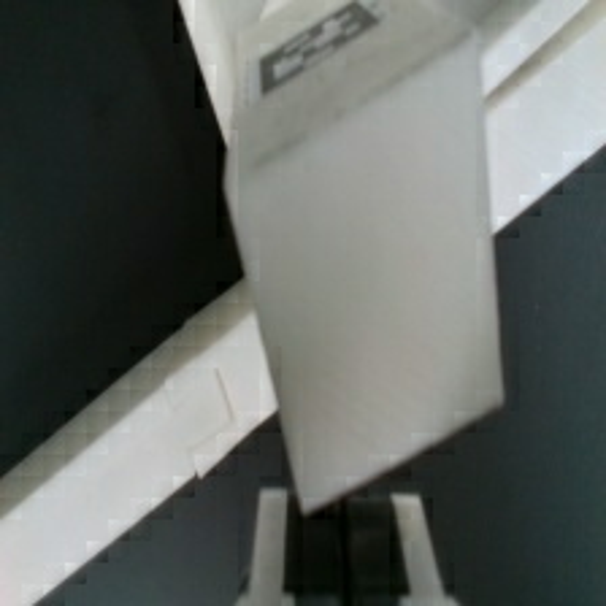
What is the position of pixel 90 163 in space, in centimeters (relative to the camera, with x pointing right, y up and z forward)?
(-7.6, 2.7, 15.0)

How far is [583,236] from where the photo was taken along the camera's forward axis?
16.6 cm

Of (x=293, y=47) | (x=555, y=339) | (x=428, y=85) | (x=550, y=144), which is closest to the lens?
(x=428, y=85)

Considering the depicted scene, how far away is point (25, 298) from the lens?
0.16 meters

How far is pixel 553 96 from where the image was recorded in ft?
0.41

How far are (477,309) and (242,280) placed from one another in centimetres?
11.4

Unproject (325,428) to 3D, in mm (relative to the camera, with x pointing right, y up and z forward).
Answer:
(3, -10, 60)

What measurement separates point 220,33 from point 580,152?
0.362 ft

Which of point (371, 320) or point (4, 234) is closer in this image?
point (371, 320)

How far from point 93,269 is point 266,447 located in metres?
0.08

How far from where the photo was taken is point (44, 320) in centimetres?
15.9

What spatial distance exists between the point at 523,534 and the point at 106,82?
197 mm

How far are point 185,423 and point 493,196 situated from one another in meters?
0.10

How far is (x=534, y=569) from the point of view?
19.4 cm

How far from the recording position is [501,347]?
173mm

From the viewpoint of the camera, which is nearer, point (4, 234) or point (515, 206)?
point (515, 206)

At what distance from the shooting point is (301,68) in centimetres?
6.9

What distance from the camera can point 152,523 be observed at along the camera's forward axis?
17.8 cm

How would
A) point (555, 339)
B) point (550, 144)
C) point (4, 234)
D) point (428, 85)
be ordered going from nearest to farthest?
point (428, 85)
point (550, 144)
point (4, 234)
point (555, 339)

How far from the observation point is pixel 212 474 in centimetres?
17.5

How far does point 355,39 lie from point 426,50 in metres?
0.02

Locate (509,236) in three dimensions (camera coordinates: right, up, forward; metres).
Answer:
(0.078, 0.013, 0.164)

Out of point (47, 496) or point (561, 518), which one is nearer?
point (47, 496)
